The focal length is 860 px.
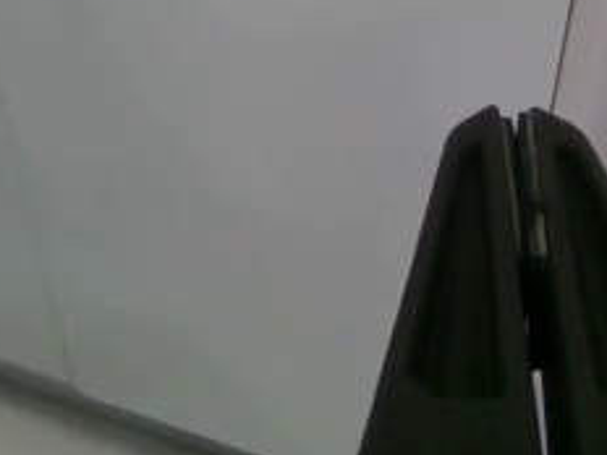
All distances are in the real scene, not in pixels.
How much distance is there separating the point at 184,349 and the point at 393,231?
10.16 inches

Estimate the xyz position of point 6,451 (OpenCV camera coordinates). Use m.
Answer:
(-0.275, 0.211, 0.904)

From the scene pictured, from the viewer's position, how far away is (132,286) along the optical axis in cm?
72.1

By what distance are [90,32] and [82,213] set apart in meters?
0.16

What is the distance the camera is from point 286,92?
20.85 inches

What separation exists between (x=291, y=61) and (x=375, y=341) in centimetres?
21.9

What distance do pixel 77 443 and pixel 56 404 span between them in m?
0.06

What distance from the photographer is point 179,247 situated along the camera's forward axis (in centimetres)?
66.3

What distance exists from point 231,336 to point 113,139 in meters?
0.18

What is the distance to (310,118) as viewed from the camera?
533 millimetres

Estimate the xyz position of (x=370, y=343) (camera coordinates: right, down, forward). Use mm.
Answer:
(50, 83, 627)

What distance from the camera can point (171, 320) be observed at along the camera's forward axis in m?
0.72

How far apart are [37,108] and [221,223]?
0.507 ft

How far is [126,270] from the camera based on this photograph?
708 mm

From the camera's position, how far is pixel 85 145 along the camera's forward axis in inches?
25.35

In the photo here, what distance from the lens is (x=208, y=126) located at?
57.7cm

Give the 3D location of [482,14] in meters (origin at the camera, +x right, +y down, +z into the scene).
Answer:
(0.093, -0.111, 0.435)

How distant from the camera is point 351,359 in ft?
2.13
